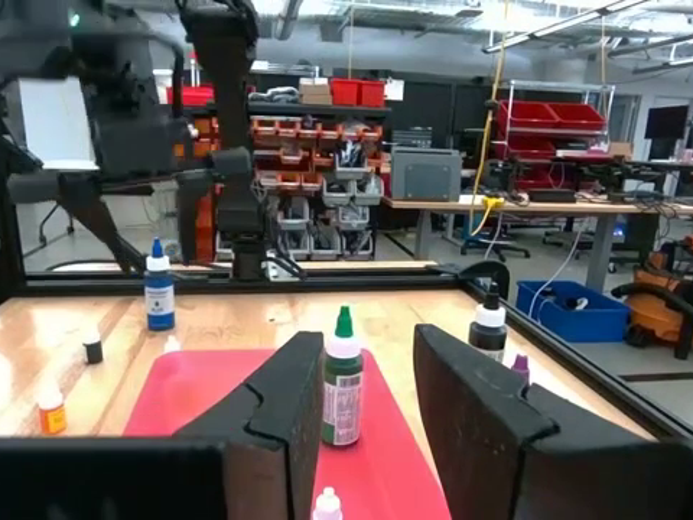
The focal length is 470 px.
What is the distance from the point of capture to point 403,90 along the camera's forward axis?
4115mm

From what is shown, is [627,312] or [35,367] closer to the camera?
[35,367]

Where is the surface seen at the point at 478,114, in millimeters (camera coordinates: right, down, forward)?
(1185, -1310, 4254)

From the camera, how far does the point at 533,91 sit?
4414 mm

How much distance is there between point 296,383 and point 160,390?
13.42 inches

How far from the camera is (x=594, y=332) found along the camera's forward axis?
2.47 m

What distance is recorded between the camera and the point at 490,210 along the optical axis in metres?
2.30

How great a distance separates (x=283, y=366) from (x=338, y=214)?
2.25 m

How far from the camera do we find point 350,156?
7.602ft

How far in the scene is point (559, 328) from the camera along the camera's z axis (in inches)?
96.99

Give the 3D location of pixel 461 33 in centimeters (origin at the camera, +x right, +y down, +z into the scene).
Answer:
(114.6, -227.4, 472.1)

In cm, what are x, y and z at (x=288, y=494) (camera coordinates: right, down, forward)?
(-0.8, 3.0, 5.9)

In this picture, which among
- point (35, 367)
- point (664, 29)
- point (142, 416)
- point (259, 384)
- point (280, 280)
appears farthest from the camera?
point (664, 29)

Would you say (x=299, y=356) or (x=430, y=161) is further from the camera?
(x=430, y=161)

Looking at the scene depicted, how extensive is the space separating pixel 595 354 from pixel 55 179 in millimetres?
2537

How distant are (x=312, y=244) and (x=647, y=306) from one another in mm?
1757

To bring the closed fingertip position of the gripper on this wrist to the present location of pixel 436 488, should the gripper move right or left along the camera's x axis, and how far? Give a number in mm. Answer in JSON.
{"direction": "right", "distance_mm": 60}

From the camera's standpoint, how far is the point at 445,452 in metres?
0.09

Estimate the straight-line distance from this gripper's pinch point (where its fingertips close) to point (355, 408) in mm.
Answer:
294

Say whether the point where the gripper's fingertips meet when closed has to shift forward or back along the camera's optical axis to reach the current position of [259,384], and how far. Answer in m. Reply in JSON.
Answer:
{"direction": "back", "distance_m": 0.036}

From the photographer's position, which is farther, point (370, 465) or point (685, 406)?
point (685, 406)

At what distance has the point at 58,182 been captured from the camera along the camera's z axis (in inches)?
12.98

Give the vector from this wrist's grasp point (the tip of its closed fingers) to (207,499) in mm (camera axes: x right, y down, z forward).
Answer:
(-16, 0, -74)

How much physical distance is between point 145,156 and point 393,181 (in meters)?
2.04

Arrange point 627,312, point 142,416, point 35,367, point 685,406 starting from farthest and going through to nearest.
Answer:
point 627,312 → point 685,406 → point 35,367 → point 142,416

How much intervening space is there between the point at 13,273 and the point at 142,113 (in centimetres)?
50.0

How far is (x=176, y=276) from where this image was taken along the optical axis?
73.4 cm
